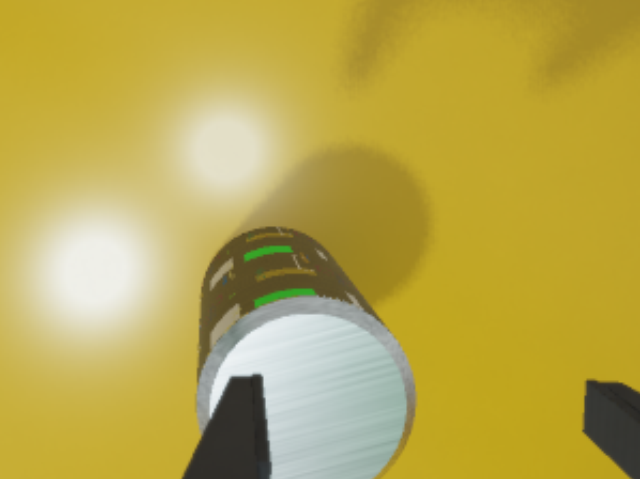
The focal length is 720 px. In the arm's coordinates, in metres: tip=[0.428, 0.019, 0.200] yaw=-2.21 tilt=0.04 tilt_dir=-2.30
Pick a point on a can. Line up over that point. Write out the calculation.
Can: pixel (305, 364)
Spot straight below the gripper: (297, 223)
Gap right in the image ~ -0.013 m
Gap up in the image ~ -0.020 m
Image right, in the arm's axes = (cos(yaw), sin(yaw)) = (cos(-2.21), sin(-2.21)) = (-0.597, -0.803)
Image up, in the arm's axes = (-sin(yaw), cos(yaw)) = (0.803, -0.597)
Move = gap right * image right + gap up * image up = -0.013 * (-0.597, -0.803) + (-0.020) * (0.803, -0.597) = (-0.008, 0.022) m
New position = tip + move = (0.428, 0.019) + (-0.008, 0.022) = (0.420, 0.041) m
Distance to move = sqrt((-0.008)**2 + 0.022**2) = 0.023 m
Lined up before the move (within 0.02 m)? 0.023 >= 0.02, so no
